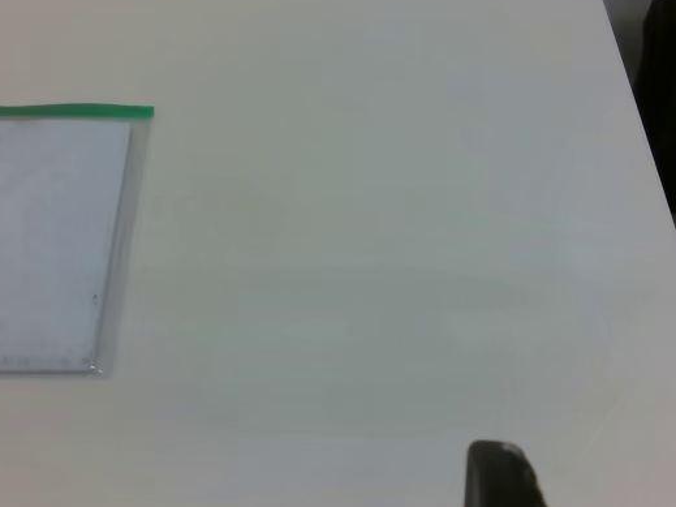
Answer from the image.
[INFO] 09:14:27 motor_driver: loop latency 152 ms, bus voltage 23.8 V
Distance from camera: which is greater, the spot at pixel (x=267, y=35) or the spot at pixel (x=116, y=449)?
The spot at pixel (x=267, y=35).
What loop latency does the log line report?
152 ms
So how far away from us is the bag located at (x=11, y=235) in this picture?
Approx. 55.8 cm.
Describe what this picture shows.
A mostly bare, pale tabletop with a clear, flat sleeve or bag with a green top edge at the left, and a dark gripper tip at the bottom.
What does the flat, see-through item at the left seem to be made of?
Clear plastic
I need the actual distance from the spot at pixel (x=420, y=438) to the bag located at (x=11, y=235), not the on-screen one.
Approx. 31.7 cm.
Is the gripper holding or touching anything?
The gripper doesn't appear to be holding anything.
